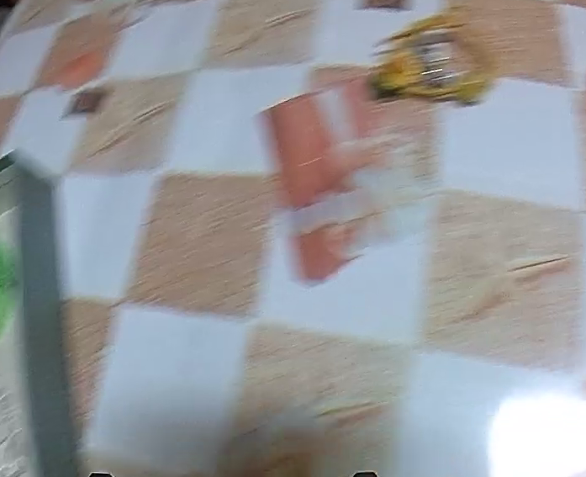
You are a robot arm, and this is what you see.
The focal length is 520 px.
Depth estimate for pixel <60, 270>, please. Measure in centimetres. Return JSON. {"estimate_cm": 23.7}
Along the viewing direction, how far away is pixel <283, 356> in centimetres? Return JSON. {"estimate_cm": 19.4}
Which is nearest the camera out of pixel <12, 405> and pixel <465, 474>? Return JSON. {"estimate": "pixel <465, 474>"}
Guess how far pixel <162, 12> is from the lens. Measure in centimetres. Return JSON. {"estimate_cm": 30.4}
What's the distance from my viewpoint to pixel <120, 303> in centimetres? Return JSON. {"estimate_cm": 22.1}
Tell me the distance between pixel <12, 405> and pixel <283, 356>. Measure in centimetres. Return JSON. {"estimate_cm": 13.3}
